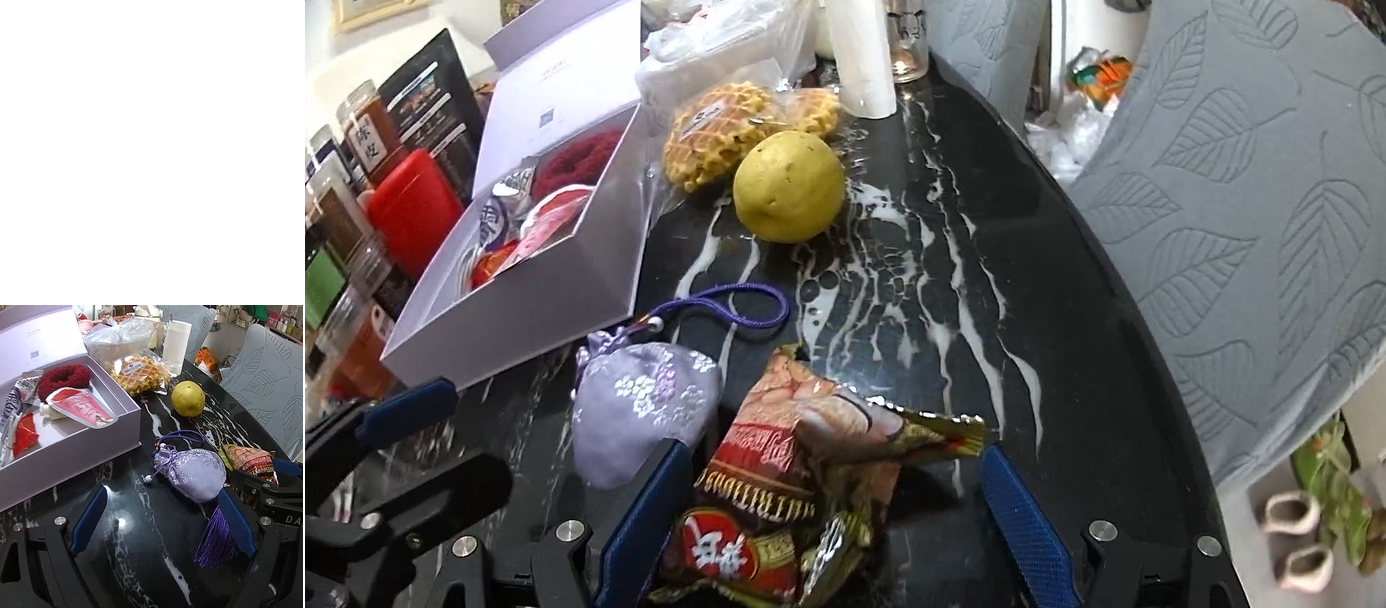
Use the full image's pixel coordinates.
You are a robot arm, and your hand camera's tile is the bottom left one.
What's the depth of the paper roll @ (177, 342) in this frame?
30.4 centimeters
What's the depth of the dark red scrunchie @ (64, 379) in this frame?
23.2 centimeters
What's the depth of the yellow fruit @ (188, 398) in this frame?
22.3 centimeters
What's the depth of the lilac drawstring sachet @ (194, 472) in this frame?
15.2 centimeters
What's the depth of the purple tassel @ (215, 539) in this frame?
12.6 centimeters
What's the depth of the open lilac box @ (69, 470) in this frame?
15.7 centimeters
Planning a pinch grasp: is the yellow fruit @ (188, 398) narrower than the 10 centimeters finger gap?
yes
